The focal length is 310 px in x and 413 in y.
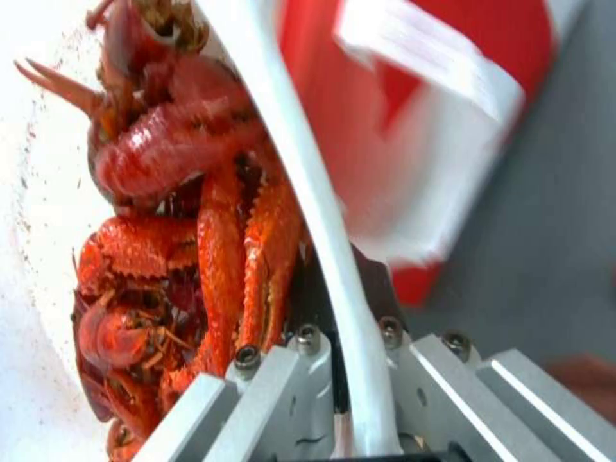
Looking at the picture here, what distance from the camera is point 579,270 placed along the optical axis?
0.951 ft

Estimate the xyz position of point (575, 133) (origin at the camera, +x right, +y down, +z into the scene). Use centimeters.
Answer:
(25.6, -7.1, 29.9)

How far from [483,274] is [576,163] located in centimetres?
12.0

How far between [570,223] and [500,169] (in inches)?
3.23

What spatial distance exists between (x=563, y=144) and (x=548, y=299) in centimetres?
11.6

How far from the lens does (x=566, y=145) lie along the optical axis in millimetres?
305

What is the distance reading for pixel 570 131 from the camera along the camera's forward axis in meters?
0.30

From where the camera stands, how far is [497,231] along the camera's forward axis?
1.159 feet

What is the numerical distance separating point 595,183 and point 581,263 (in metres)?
0.06

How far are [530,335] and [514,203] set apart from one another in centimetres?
10.6

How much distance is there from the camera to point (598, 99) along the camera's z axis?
28.7 cm

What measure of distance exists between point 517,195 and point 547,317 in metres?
0.10

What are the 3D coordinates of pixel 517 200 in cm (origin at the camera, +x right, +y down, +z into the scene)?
(22.6, -2.5, 33.9)

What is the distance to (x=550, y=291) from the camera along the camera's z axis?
0.31m

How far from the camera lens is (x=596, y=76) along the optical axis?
28.9cm

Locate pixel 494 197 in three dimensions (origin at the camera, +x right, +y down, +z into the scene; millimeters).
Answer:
(213, -30, 359)

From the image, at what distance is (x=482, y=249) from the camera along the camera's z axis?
366 mm

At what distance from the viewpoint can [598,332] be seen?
10.86 inches
